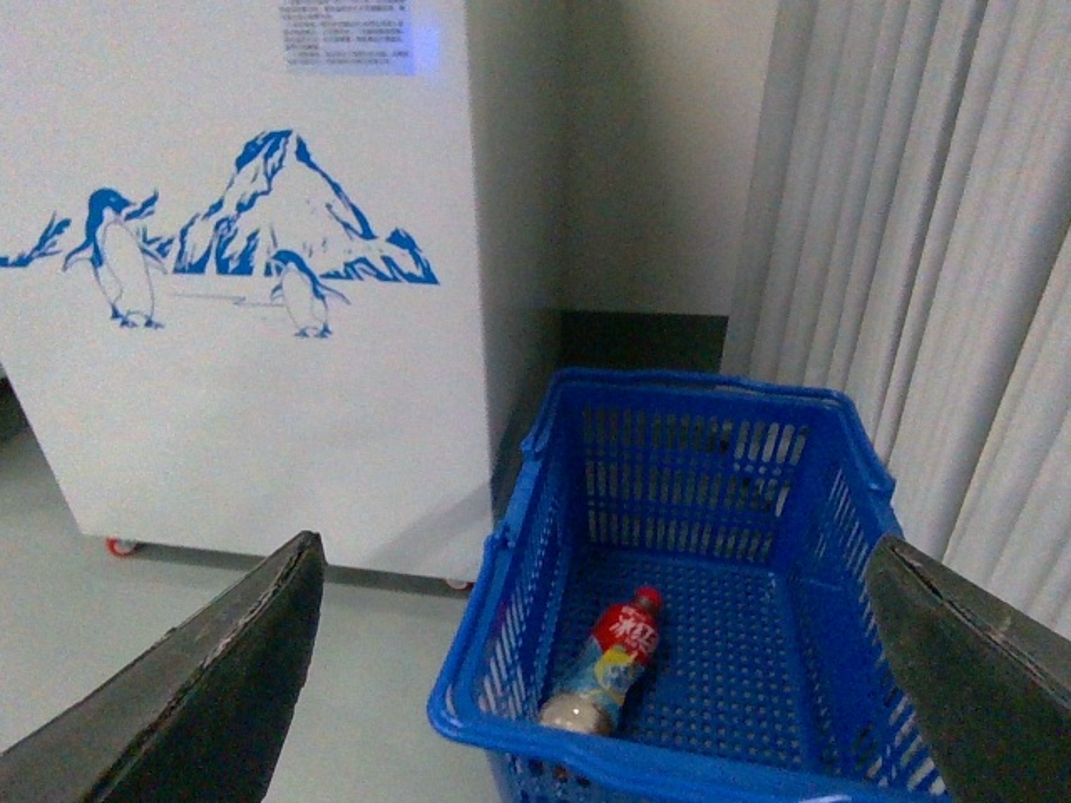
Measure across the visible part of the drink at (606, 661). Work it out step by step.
Actual size ≈ 5.7 cm
Edges: (585, 647), (635, 680)
Apparent size = sqrt((635 - 585)^2 + (680 - 647)^2) = 60 px
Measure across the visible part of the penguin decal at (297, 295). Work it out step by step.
Actual size ≈ 6.4 cm
Edges: (267, 268), (326, 320)
Apparent size = sqrt((326 - 267)^2 + (320 - 268)^2) = 79 px
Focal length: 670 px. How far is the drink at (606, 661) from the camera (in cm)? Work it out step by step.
Distance = focal length * actual size / apparent size = 670 * 5.7 / 60 = 63.6 cm
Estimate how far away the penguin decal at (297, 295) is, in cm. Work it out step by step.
Distance = focal length * actual size / apparent size = 670 * 6.4 / 79 = 54.3 cm
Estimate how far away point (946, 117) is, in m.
0.49
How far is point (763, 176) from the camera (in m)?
1.07
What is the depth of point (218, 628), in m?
0.08
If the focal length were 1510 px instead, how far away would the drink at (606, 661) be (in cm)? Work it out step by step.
Distance = focal length * actual size / apparent size = 1510 * 5.7 / 60 = 143.4 cm
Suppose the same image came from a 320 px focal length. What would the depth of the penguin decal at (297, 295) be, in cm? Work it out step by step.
Distance = focal length * actual size / apparent size = 320 * 6.4 / 79 = 25.9 cm
